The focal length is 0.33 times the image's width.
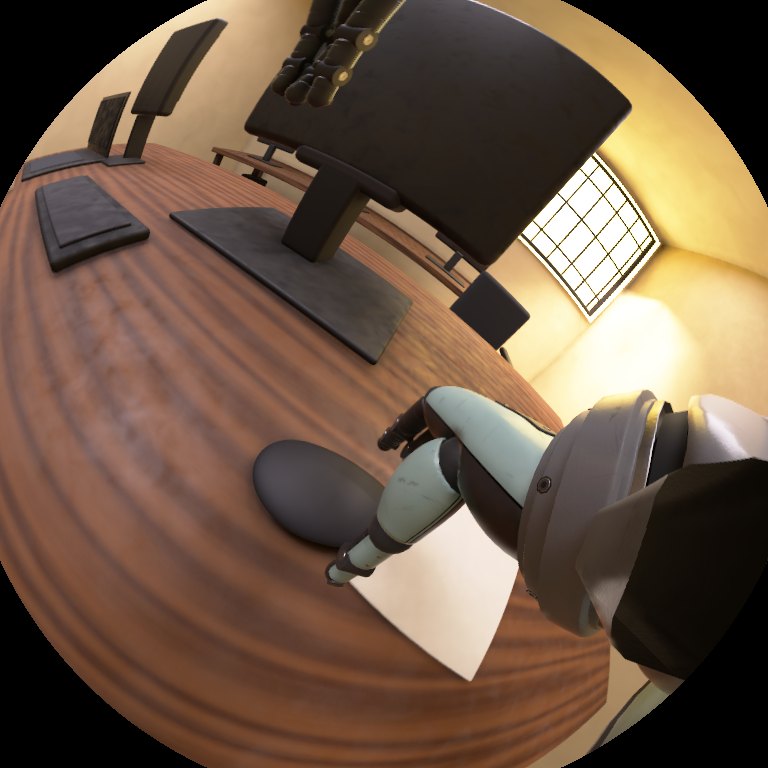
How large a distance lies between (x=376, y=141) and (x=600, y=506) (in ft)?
1.73

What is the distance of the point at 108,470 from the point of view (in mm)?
101

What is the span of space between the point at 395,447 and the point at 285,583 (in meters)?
0.14

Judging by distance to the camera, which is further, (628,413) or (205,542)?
(205,542)

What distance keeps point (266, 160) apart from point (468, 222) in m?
2.31

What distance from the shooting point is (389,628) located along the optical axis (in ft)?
0.49

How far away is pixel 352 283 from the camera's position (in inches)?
20.27

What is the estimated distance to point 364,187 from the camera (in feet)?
1.19

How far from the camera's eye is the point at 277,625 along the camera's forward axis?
0.11 m

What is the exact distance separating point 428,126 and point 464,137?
0.211ft

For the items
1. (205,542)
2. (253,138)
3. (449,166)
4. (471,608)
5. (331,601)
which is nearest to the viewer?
(205,542)

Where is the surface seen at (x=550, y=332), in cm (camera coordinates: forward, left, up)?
(241.8, -188.3, 58.2)

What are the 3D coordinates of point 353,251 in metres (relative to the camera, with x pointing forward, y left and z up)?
(0.739, 0.098, 0.425)

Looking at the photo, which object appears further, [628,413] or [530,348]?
[530,348]

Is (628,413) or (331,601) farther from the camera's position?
(331,601)

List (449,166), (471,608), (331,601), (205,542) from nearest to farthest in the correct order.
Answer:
(205,542)
(331,601)
(471,608)
(449,166)

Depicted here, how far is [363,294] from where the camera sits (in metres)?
0.51

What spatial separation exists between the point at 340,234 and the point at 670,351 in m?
2.44

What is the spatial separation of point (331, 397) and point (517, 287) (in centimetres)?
267.4

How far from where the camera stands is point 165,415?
16.1 centimetres

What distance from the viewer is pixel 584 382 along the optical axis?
6.354 feet

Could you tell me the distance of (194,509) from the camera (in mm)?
136

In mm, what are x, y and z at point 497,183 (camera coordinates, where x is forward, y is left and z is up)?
(302, -189, 334)
